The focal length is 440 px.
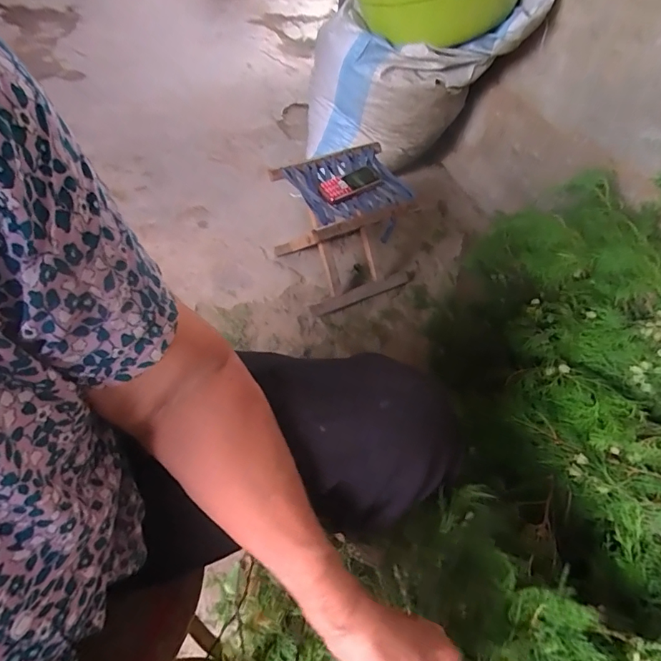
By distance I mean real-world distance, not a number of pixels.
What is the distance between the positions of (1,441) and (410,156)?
46.90 inches

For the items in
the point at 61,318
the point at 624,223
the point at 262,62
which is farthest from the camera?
the point at 262,62

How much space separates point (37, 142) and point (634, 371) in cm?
74.9

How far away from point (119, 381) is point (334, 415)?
15.0 cm

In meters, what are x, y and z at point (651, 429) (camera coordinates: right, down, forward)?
(0.414, 0.128, 0.572)

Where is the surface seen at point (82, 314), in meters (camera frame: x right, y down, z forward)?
(-0.126, -0.008, 0.226)

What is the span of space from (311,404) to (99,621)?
205 millimetres

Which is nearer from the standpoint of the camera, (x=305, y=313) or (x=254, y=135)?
(x=305, y=313)

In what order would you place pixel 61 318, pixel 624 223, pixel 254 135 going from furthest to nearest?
pixel 254 135
pixel 624 223
pixel 61 318

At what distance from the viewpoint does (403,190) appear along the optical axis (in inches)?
35.18

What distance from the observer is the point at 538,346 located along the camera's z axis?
2.445 ft

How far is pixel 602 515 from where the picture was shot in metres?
0.601

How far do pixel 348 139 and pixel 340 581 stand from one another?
1092 mm

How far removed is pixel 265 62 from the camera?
1.732 metres

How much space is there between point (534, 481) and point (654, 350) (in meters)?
0.260

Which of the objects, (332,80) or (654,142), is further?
(332,80)

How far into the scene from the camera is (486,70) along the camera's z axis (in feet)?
3.494

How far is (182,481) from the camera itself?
12.57 inches

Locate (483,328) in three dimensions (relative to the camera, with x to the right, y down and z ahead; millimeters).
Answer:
(316, -4, 916)

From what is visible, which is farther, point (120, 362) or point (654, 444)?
point (654, 444)

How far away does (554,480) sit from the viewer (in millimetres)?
650

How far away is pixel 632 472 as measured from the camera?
0.590 m

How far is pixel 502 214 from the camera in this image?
1.108 meters
